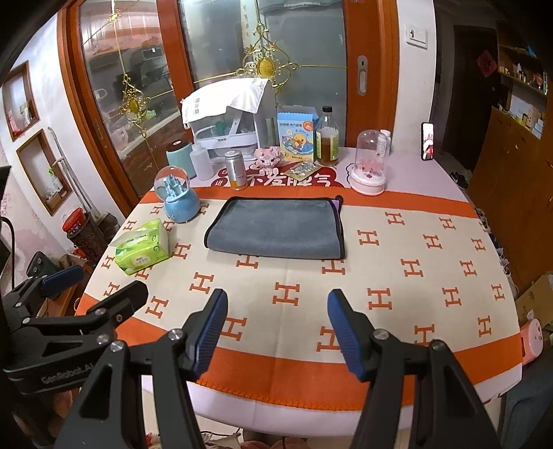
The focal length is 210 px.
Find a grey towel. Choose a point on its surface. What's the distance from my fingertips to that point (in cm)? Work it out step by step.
Where the fingertips would meet: at (279, 295), depth ≈ 12.9 cm
Grey towel: at (290, 228), depth ≈ 46.8 cm
Forward = object depth − fingertip depth = 46.8 − 12.9 = 33.9 cm
Right of the fingertips ≈ 2.9 cm
Down from the fingertips ≈ -5.6 cm
Straight-line distance = √(forward² + right² + down²) = √(33.9² + 2.9² + (-5.6)²) = 34.5 cm
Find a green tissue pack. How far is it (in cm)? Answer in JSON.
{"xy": [142, 247], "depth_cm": 41.0}
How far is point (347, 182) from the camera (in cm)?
59.0
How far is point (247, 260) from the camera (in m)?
0.433
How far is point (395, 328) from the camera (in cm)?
30.1
